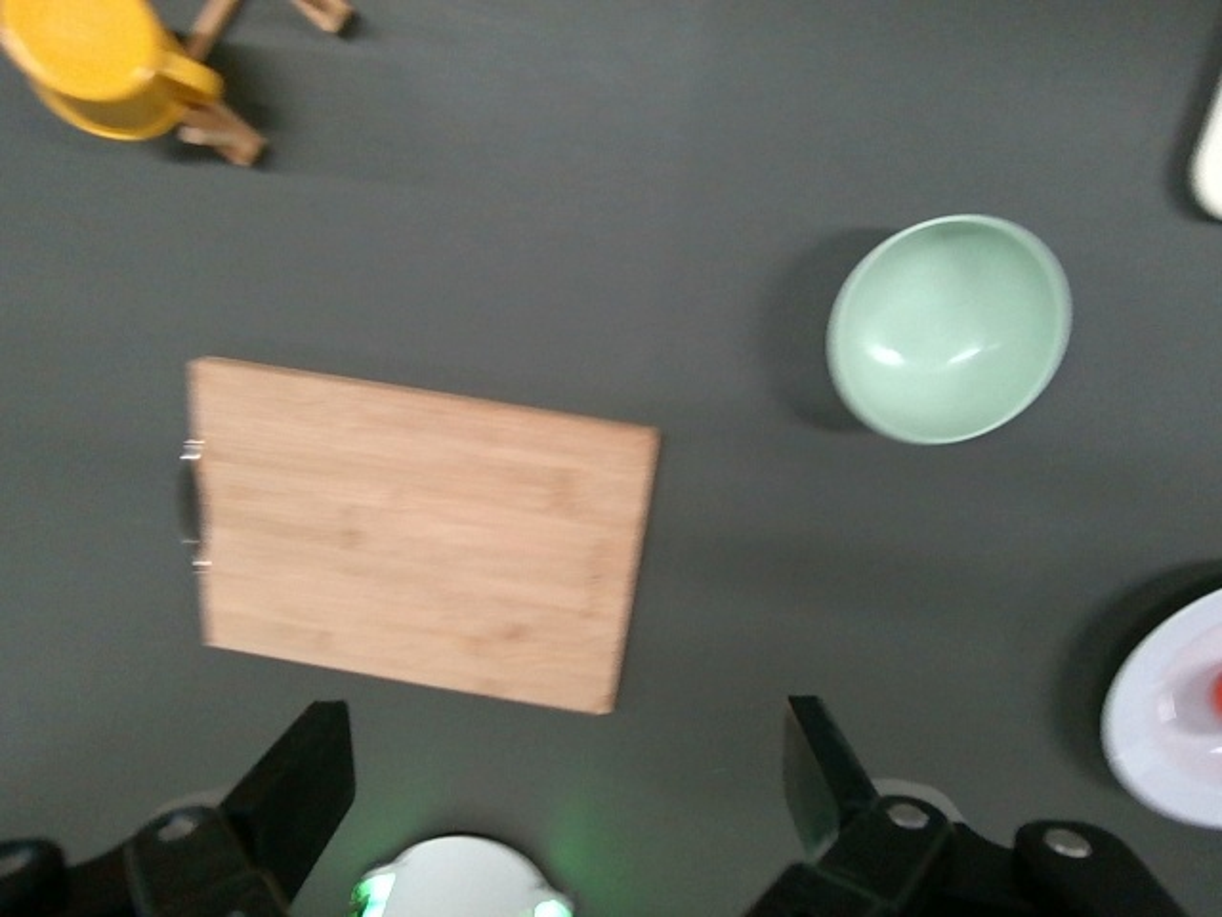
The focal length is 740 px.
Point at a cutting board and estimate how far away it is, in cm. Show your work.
Position in the image: (417, 535)
Opposite edges: (201, 501), (634, 572)
Size in the image = √((634 − 201)² + (572 − 501)²) = 439 px
Real size ≈ 33.2 cm
Depth = focal length × real size / size in the image = 740 × 33.2 / 439 = 56.0 cm
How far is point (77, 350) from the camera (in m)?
0.53
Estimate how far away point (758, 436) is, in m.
0.52
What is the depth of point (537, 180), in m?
0.47
